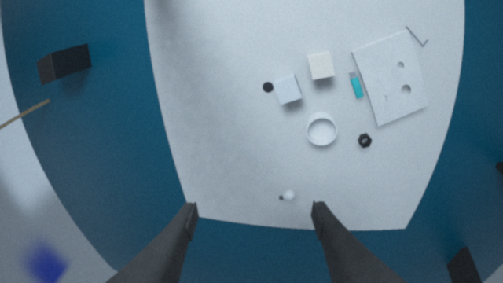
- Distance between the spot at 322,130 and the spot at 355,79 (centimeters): 11.7 centimeters
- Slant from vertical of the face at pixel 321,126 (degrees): 90°
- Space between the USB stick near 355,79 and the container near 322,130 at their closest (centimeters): 6.0 centimeters
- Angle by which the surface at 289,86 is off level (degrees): 0°
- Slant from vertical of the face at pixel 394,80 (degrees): 90°
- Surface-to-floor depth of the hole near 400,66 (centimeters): 0.9 centimeters
